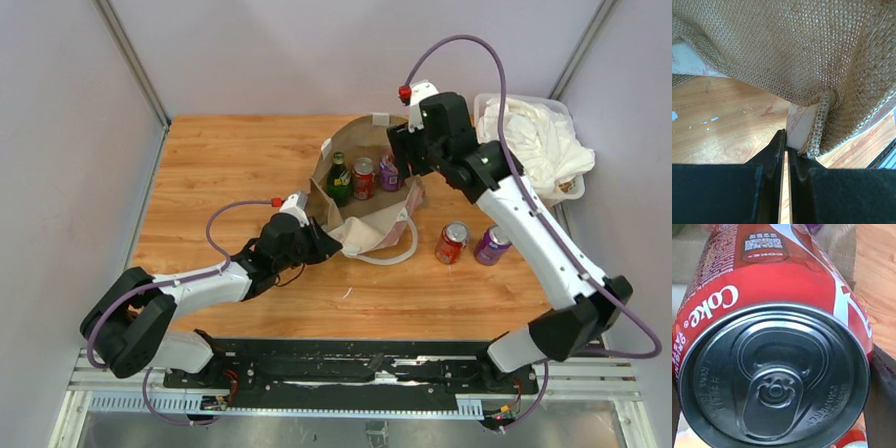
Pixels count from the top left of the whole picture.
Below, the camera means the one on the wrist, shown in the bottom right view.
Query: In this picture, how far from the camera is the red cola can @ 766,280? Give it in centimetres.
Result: 10.8 centimetres
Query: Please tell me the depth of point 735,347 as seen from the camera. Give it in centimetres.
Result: 10.9 centimetres
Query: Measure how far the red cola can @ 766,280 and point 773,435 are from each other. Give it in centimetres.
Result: 4.7 centimetres
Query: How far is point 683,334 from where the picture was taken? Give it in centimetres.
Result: 11.2 centimetres
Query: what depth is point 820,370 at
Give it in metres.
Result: 0.116 metres
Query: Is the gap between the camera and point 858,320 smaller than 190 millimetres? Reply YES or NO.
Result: YES
